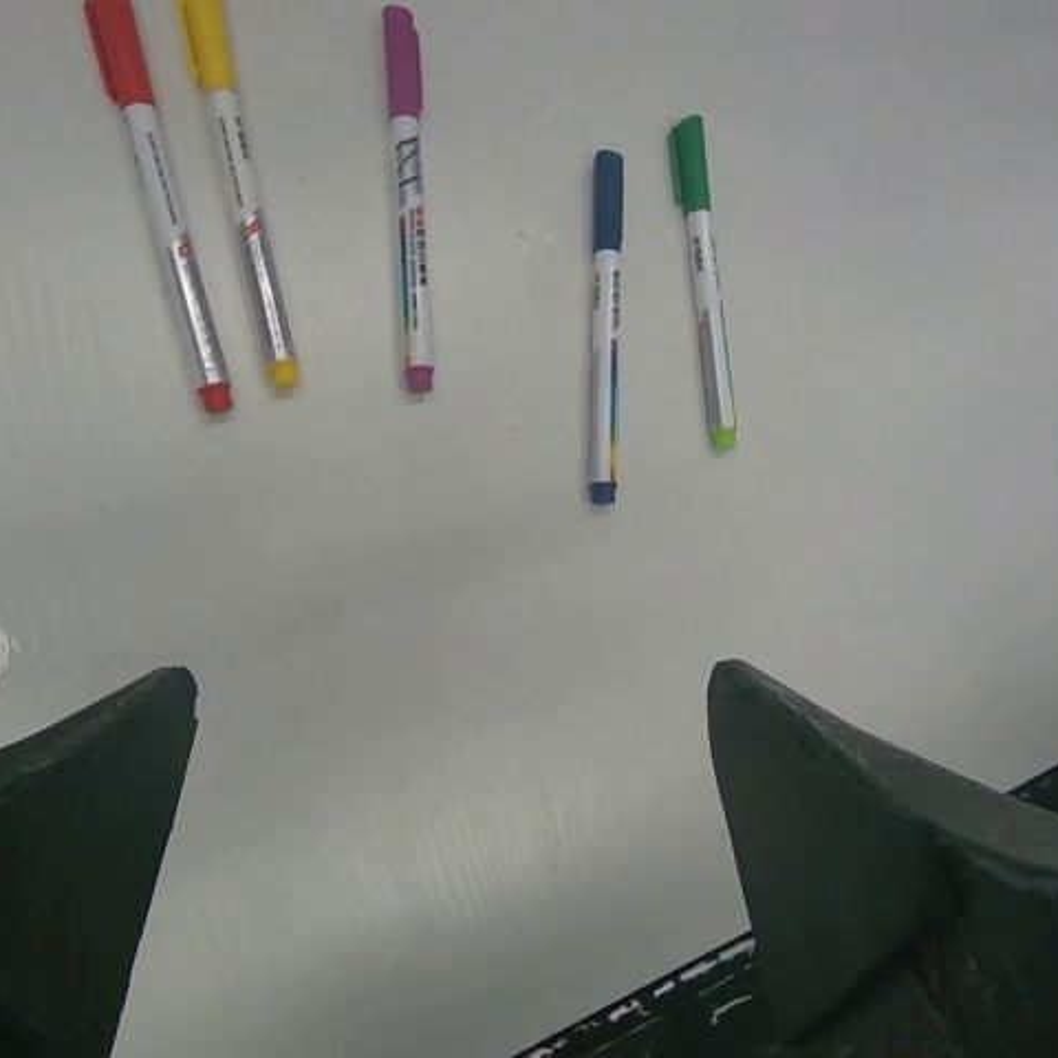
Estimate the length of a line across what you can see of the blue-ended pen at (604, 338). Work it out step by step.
Real size ≈ 14.1 cm
Edge pixels: (601, 503), (609, 151)
Apparent size = √((609 - 601)² + (503 - 151)²) = 352 px
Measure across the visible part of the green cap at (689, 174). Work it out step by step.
Real size ≈ 3.7 cm
Edge pixels: (684, 120), (693, 210)
Apparent size = √((693 - 684)² + (210 - 120)²) = 90 px
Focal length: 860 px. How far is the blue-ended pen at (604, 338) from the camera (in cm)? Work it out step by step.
Distance = focal length × real size / apparent size = 860 × 14.1 / 352 = 34.4 cm
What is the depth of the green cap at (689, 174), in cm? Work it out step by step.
Distance = focal length × real size / apparent size = 860 × 3.7 / 90 = 35.4 cm
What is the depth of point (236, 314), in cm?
28.3
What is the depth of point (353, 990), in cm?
27.6
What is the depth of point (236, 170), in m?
0.280
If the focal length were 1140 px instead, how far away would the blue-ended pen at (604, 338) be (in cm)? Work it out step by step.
Distance = focal length × real size / apparent size = 1140 × 14.1 / 352 = 45.7 cm
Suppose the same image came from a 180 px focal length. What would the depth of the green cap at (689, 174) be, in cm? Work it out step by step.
Distance = focal length × real size / apparent size = 180 × 3.7 / 90 = 7.4 cm
